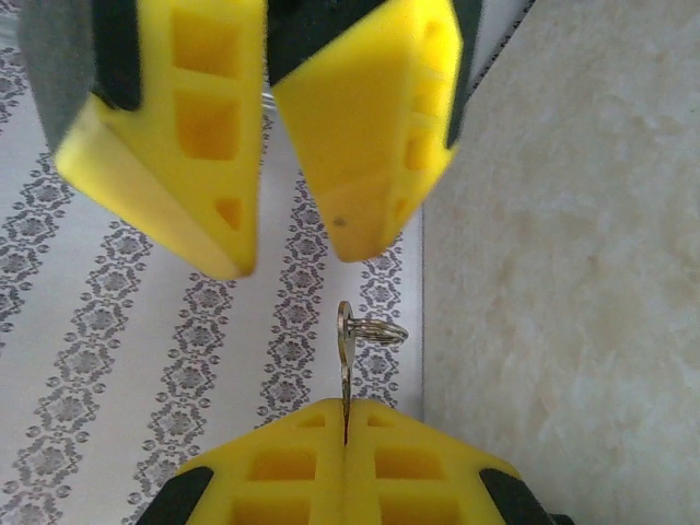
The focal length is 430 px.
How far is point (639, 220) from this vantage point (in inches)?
12.97

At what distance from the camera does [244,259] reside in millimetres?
79

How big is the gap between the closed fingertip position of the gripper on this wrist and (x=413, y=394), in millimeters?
592

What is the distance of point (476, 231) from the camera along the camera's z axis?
58.4 centimetres

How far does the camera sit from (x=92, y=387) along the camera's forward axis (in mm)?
555

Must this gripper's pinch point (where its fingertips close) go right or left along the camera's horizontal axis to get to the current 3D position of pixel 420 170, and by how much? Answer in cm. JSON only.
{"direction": "right", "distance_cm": 1.8}

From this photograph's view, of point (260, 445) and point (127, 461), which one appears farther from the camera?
point (127, 461)

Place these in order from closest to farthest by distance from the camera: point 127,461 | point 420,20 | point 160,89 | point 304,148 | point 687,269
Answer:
point 160,89 → point 420,20 → point 304,148 → point 687,269 → point 127,461

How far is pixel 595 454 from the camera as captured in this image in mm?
326

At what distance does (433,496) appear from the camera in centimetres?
5.9

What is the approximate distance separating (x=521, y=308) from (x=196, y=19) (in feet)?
1.480

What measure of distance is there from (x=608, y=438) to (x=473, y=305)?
0.248 metres

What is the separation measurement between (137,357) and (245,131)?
1.956 feet

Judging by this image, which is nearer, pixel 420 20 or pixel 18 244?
pixel 420 20

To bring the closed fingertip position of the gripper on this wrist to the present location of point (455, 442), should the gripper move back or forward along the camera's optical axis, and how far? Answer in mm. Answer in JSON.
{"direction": "back", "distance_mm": 20}

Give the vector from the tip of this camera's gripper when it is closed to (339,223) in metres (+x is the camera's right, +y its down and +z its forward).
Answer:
(-0.002, -0.045, 0.018)

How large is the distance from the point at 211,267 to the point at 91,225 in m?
0.668

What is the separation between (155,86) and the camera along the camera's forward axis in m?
0.061

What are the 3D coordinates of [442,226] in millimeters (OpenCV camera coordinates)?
(161, -63, 696)

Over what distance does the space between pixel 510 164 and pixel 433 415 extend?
349mm

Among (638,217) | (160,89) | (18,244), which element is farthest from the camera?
(18,244)

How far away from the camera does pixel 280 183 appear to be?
0.763 metres

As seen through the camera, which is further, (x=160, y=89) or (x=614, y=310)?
(x=614, y=310)

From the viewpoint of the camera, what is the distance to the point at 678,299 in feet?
0.941

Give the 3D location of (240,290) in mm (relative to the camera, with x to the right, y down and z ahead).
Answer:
(-158, 37, 661)

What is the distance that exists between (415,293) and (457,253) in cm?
13.1

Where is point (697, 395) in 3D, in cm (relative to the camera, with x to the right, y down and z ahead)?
(21.9, 8.0, 26.3)
